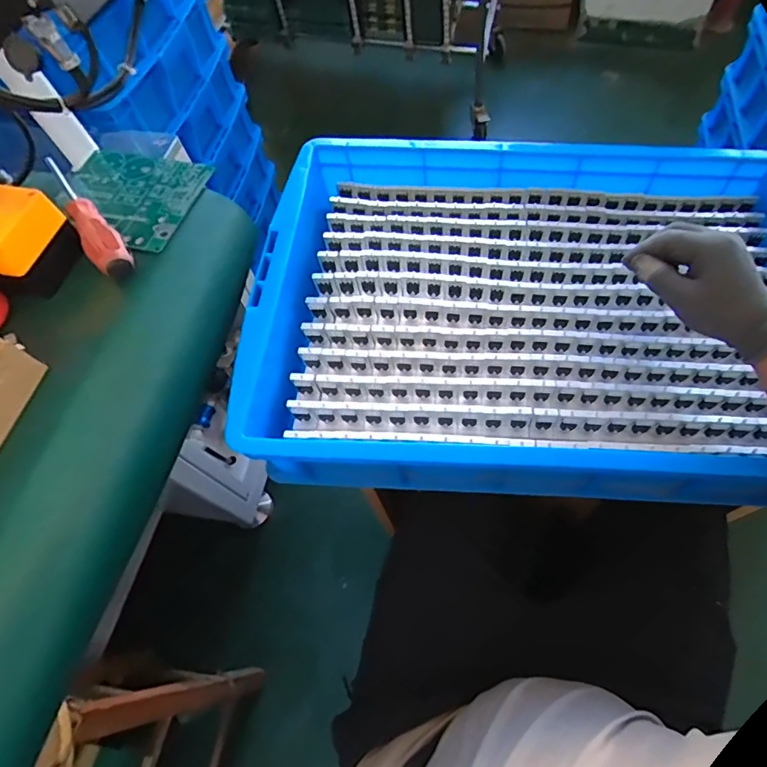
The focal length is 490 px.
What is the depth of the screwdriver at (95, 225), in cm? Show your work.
Edge pixels: (43, 160), (134, 267)
True size across the view ≈ 13.6 cm
Size in pixels = √((134 − 43)² + (267 − 160)²) = 140 px
Depth = focal length × true size ÷ size in pixels = 490 × 13.6 ÷ 140 = 47.6 cm
